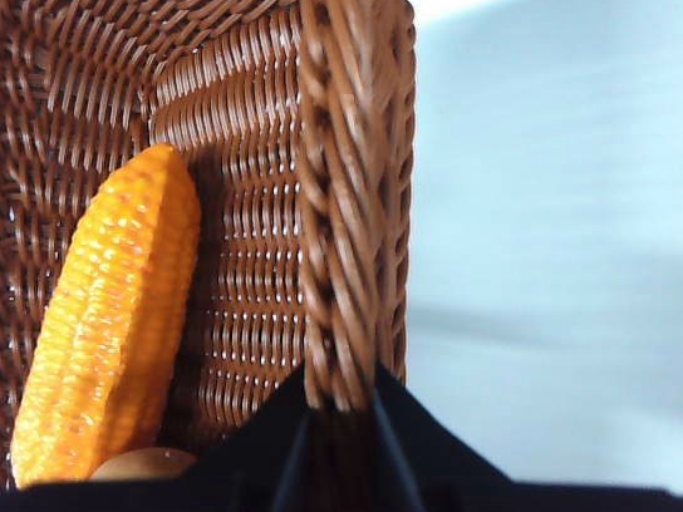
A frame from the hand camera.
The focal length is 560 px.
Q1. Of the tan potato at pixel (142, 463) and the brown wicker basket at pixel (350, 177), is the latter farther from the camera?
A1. No.

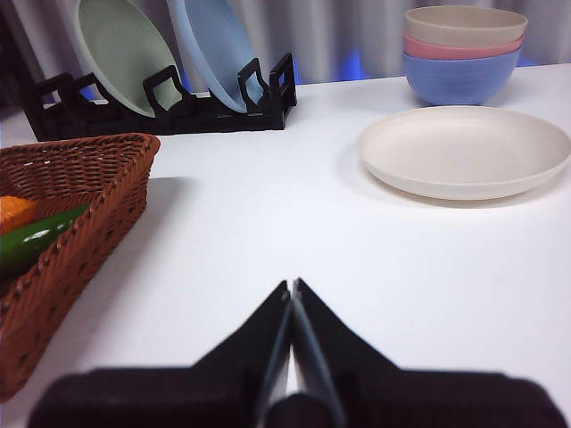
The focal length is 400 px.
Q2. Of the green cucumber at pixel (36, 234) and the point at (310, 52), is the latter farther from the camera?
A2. Yes.

